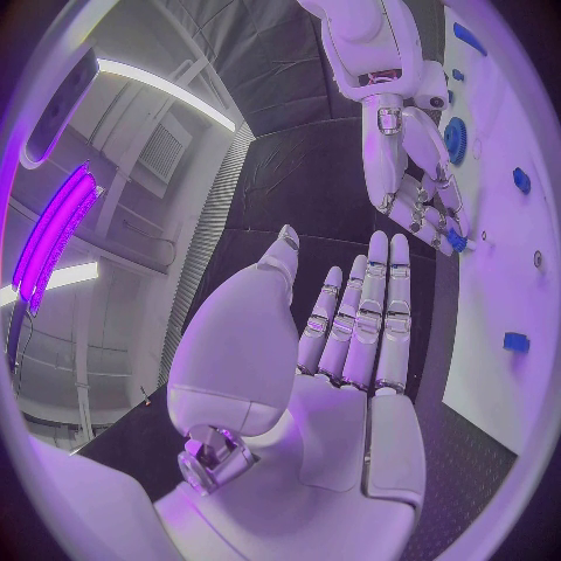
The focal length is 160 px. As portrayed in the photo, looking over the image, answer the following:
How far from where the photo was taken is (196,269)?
1.221 metres

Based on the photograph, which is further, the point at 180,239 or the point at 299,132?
the point at 180,239

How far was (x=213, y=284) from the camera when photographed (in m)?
0.948

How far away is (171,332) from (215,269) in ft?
2.677

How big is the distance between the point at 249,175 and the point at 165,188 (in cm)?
121.4

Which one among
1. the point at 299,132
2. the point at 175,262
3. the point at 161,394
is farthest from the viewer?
the point at 175,262

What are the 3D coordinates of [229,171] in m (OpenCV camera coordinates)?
(-0.482, -0.814, 1.284)

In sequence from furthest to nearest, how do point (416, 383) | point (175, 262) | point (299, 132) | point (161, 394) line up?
point (175, 262)
point (299, 132)
point (161, 394)
point (416, 383)

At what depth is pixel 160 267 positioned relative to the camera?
4.531 ft

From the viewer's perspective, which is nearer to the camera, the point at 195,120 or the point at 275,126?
the point at 275,126

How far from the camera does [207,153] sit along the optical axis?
1.559 metres

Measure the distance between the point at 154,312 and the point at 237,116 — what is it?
6.354ft

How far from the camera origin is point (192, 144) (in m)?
1.487

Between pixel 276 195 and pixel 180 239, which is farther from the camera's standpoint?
pixel 180 239

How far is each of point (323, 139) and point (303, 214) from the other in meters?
0.427

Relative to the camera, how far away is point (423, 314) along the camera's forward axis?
1.542ft

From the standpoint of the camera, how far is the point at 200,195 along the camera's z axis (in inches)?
60.18

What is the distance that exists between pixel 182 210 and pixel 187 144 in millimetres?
732

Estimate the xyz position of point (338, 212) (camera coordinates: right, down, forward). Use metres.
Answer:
(0.251, -0.252, 0.666)

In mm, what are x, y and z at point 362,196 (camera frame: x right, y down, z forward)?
(362, -307, 625)

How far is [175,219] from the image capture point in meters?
1.435

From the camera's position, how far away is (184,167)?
1.461m

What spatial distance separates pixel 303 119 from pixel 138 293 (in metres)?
1.908
